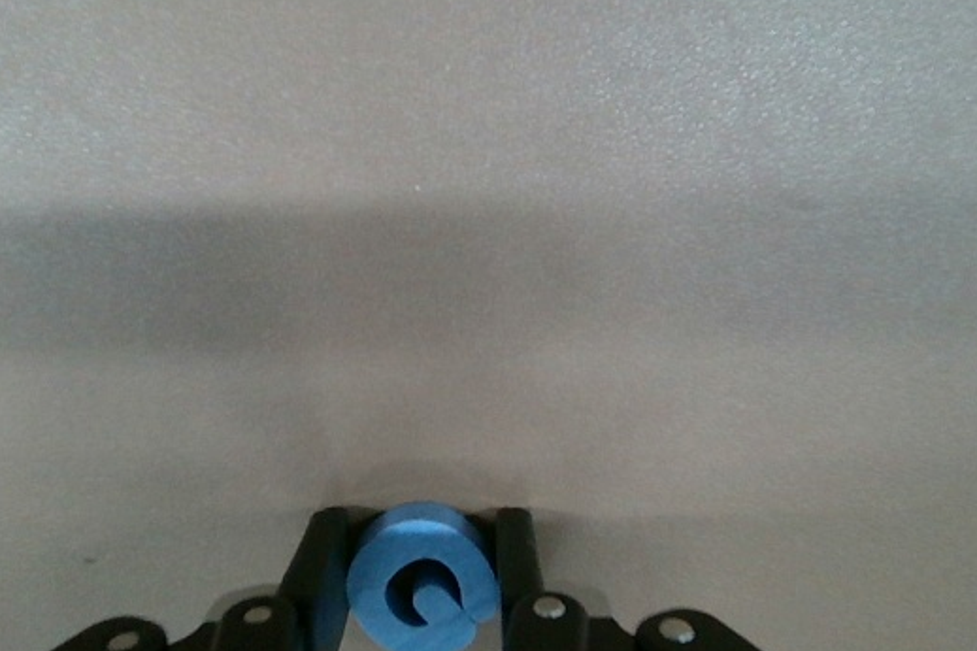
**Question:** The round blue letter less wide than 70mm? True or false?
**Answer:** True.

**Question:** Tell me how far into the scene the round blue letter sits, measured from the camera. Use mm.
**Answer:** 149

